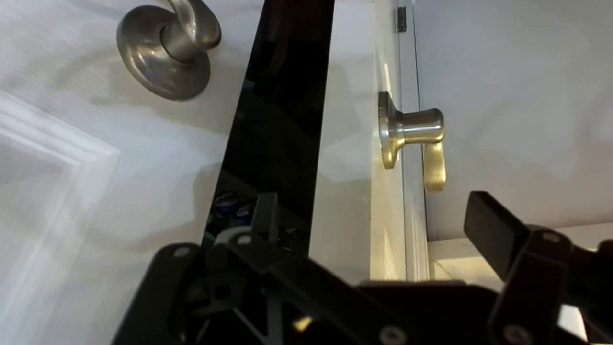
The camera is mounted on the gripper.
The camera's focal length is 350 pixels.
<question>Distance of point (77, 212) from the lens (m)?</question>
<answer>0.184 m.</answer>
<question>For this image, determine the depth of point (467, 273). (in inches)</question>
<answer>27.3 in.</answer>
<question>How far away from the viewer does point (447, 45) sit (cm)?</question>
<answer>95.3 cm.</answer>
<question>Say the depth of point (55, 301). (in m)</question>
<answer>0.167 m.</answer>
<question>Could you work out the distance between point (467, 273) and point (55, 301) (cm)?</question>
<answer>69.5 cm.</answer>
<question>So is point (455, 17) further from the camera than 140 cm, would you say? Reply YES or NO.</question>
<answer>NO.</answer>
